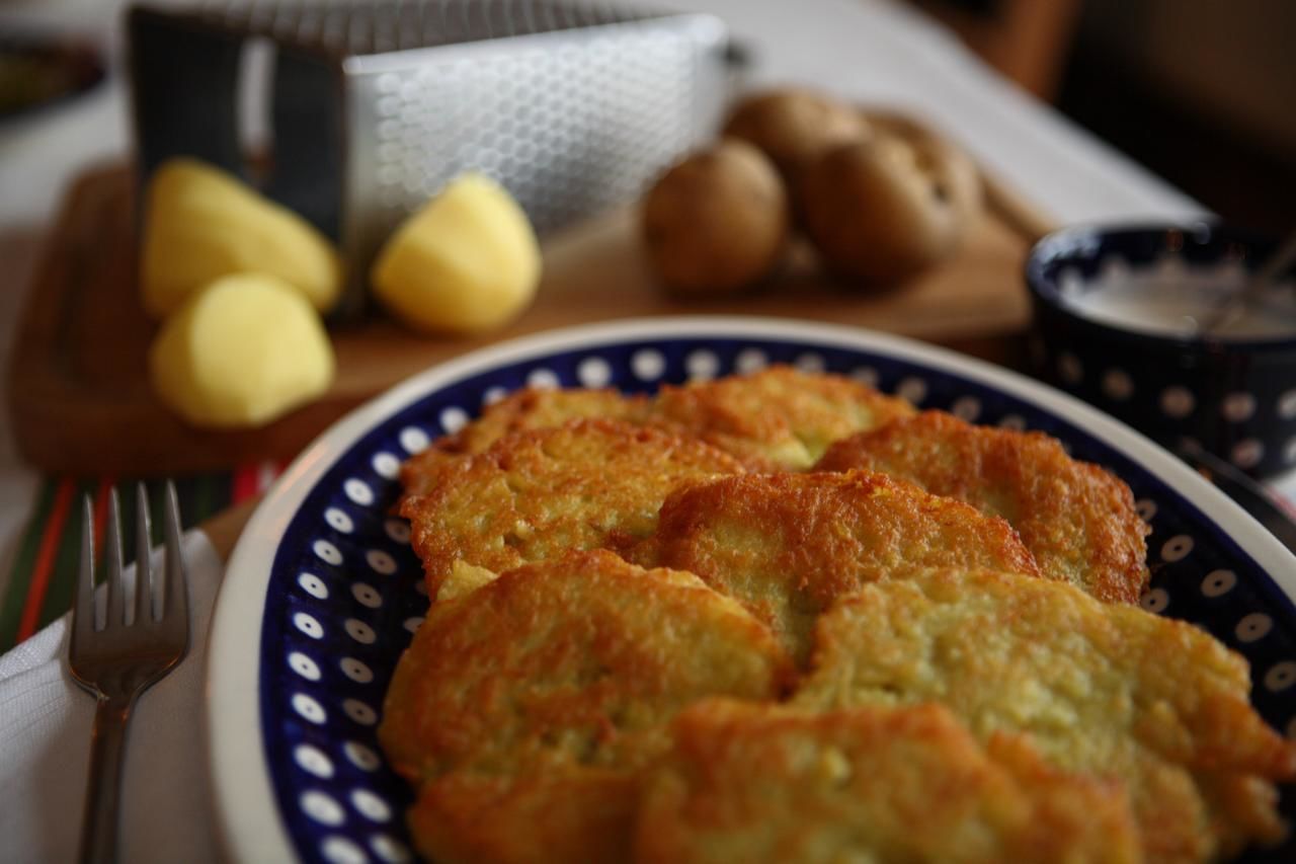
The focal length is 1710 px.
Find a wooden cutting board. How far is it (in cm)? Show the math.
Location: (577, 283)
Endpoints: (17, 369), (1021, 276)
Size in the image = sqrt((1021 - 17)**2 + (369 - 276)**2) = 1008 px
Real size ~ 33.6 cm
Distance from the camera = focal length * real size / size in the image = 1710 * 33.6 / 1008 = 57.0 cm
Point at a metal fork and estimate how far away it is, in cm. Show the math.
Location: (122, 650)
Endpoints: (93, 860), (143, 484)
Size in the image = sqrt((143 - 93)**2 + (860 - 484)**2) = 379 px
Real size ~ 9.0 cm
Distance from the camera = focal length * real size / size in the image = 1710 * 9.0 / 379 = 40.6 cm
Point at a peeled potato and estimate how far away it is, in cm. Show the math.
Location: (226, 239)
Endpoints: (146, 221), (340, 264)
Size in the image = sqrt((340 - 146)**2 + (264 - 221)**2) = 199 px
Real size ~ 6.3 cm
Distance from the camera = focal length * real size / size in the image = 1710 * 6.3 / 199 = 54.1 cm
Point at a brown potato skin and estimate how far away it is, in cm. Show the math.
Location: (876, 212)
Endpoints: (806, 169), (948, 254)
Size in the image = sqrt((948 - 806)**2 + (254 - 169)**2) = 165 px
Real size ~ 5.5 cm
Distance from the camera = focal length * real size / size in the image = 1710 * 5.5 / 165 = 57.0 cm
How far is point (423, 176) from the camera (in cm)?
57.0
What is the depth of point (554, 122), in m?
0.613
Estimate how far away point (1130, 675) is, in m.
0.364
